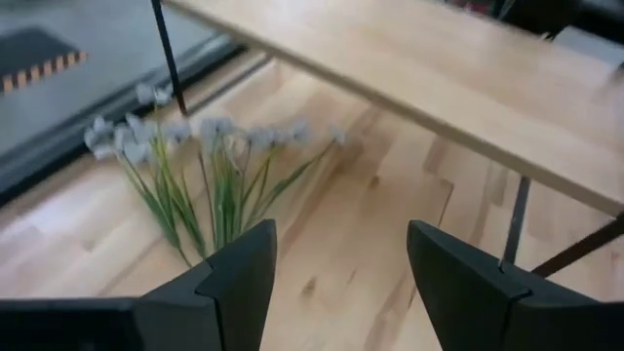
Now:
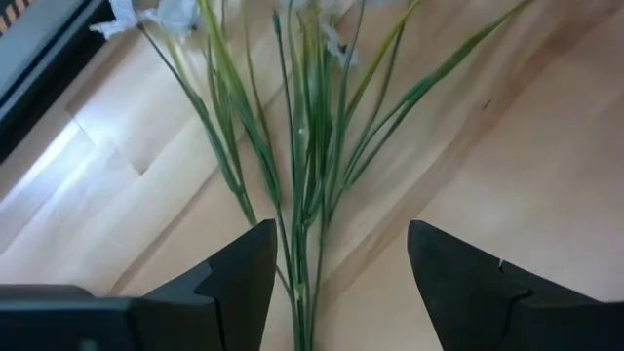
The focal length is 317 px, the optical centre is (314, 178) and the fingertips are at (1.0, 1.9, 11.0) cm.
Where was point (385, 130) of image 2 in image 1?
[263, 208]
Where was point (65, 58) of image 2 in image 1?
[30, 179]
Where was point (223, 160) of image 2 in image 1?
[168, 229]
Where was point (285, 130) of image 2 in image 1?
[206, 214]
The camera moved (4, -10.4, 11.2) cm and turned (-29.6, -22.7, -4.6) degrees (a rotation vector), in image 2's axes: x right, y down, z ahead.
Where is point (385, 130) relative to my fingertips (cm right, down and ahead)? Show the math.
Match in image 1: (263, 208)
Lens distortion: small
Without the rotation = (263, 208) rotated by (29.6, 22.7, 4.6) degrees = (400, 33)
Disparity in y = 33 − 130 = -97 px
Pixels from centre = 33 − 178 = -145 px
Depth = (focal length × move down − pixels from centre × move ahead) / disparity = (317 × (-10.4) − (-145) × 11.2) / (-97) = (-3296.8 − (-1624)) / (-97) = -1672.8 / (-97) = 17.2 cm
Right of the camera = (x − centre x) × depth / focal length = (385 − 314) × 17.2 / 317 = 3.9 cm
Down from the camera = (y − centre y) × depth / focal length = (130 − 178) × 17.2 / 317 = -2.6 cm
Offset = (right, down, depth) − fingertips = (3.9, -2.6, 17.2) − (1.0, 1.9, 11.0) = (2.9, -4.5, 6.2) cm
Would closing now pinch that exact spot? no
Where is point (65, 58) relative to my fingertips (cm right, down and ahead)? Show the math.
Match in image 1: (30, 179)
Lens distortion: small
Without the rotation = (30, 179) rotated by (29.6, 22.7, 4.6) degrees = (189, 2)
Disparity in x = 189 − 65 = 124 px
Pixels from centre = 189 − 314 = -125 px
Depth = (focal length × move right − pixels from centre × move ahead) / disparity = (317 × 4 − (-125) × 11.2) / 124 = (1268 − (-1400)) / 124 = 2668 / 124 = 21.5 cm
Right of the camera ≈ -17.2 cm
Down from the camera ≈ -8.3 cm
Offset = (right, down, depth) − fingertips = (-17.2, -8.3, 21.5) − (1.0, 1.9, 11.0) = (-18.2, -10.2, 10.5) cm
Would closing now pinch that exact spot? no
